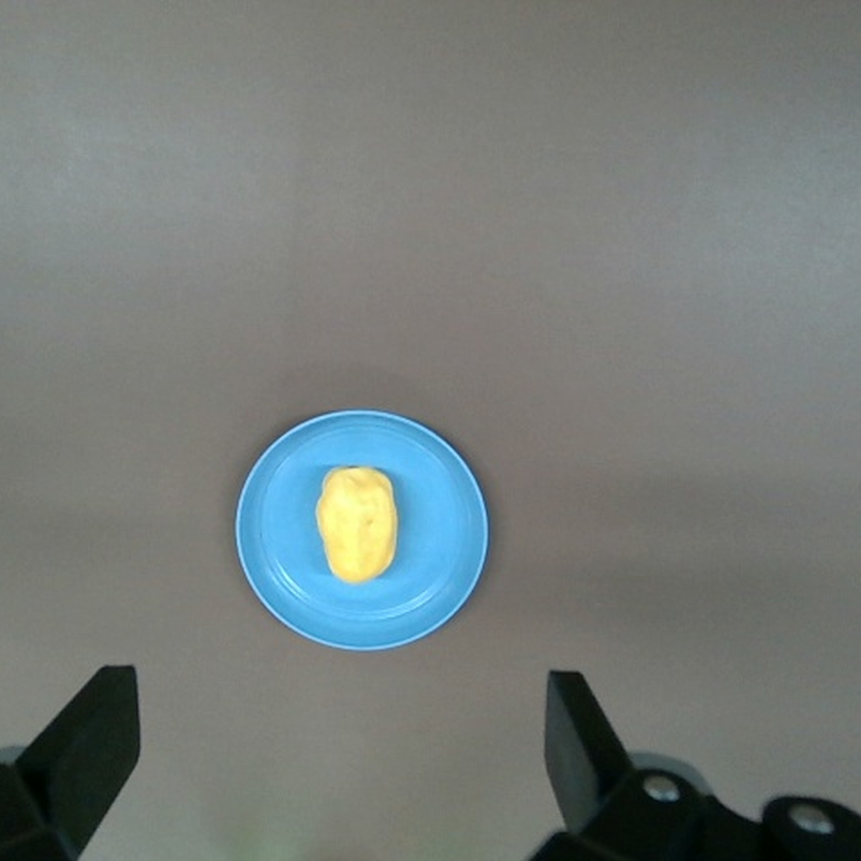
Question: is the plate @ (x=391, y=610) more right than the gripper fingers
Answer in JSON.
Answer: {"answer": true}

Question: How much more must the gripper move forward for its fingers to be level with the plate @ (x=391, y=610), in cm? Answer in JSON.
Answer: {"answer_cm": 40.6}

